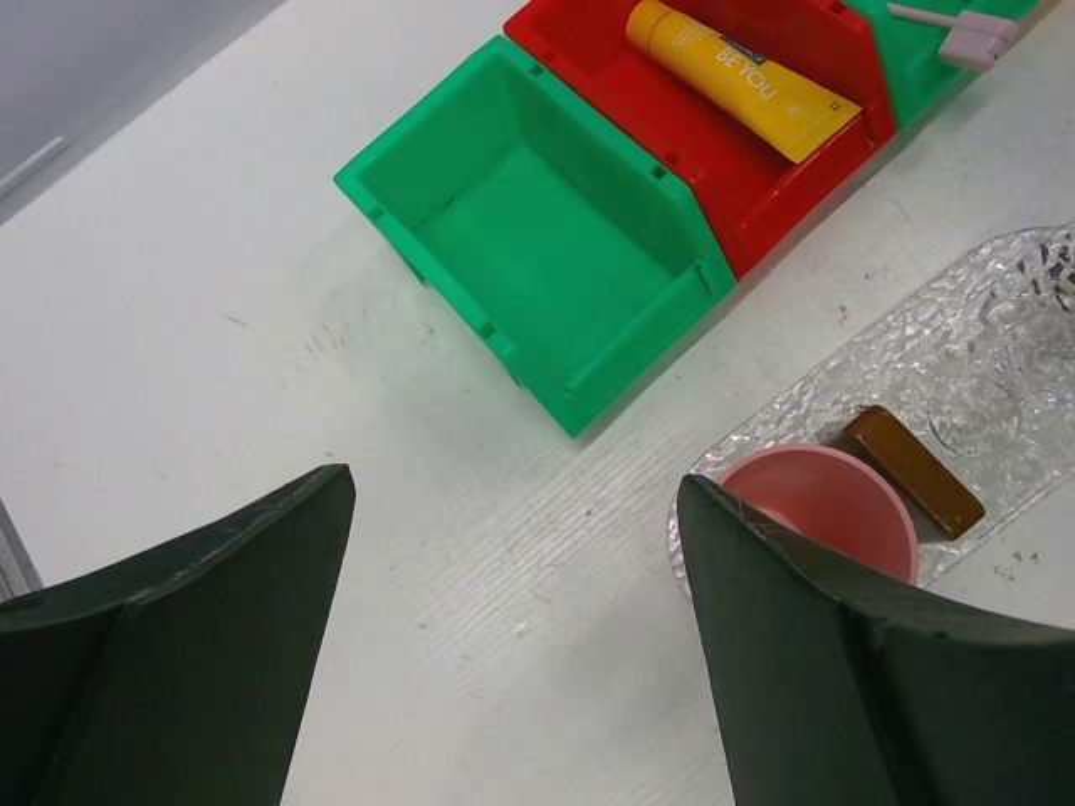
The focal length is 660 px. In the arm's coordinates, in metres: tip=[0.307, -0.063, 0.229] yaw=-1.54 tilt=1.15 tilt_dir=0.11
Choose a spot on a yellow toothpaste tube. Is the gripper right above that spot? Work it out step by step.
Yellow toothpaste tube: at (793, 113)
Spot straight below the gripper: (596, 543)
Offset right in the picture ≈ 0.112 m
Offset up in the picture ≈ 0.221 m
Picture right, in the arm's axes = (cos(yaw), sin(yaw)) = (cos(-1.54), sin(-1.54)) = (0.031, -1.000)
Picture up, in the arm's axes = (-sin(yaw), cos(yaw)) = (1.000, 0.031)
Move = offset right × picture right + offset up × picture up = 0.112 × (0.031, -1.000) + 0.221 × (1.000, 0.031) = (0.224, -0.105) m
Goal = tip + move = (0.307, -0.063) + (0.224, -0.105) = (0.531, -0.168) m
Length of the move = √(0.224² + (-0.105)²) = 0.247 m
Lined up (within 0.02 m)? 0.247 ≥ 0.02, so no
